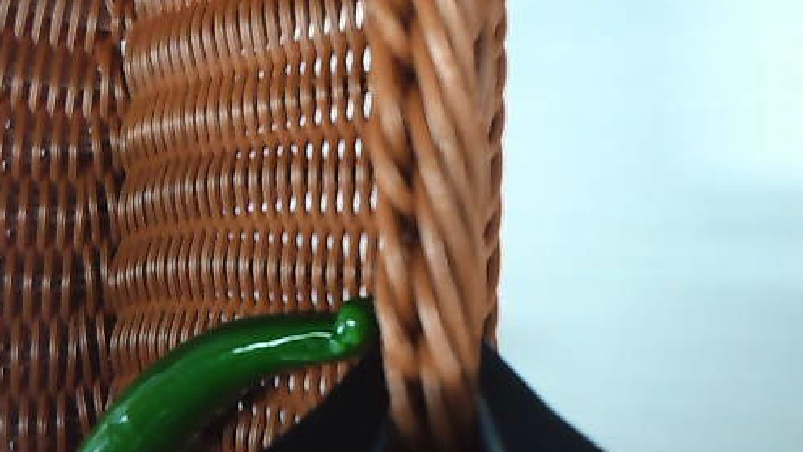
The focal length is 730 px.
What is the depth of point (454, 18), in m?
0.098
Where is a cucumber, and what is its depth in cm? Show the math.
Position in the image: (199, 389)
Edge pixels: (187, 342), (229, 411)
Size in pixels = √((229 − 187)² + (411 − 342)²) = 81 px
Physical size ≈ 2.0 cm
Depth = focal length × physical size ÷ size in pixels = 730 × 2.0 ÷ 81 = 18.0 cm
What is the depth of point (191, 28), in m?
0.232
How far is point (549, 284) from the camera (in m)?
0.314
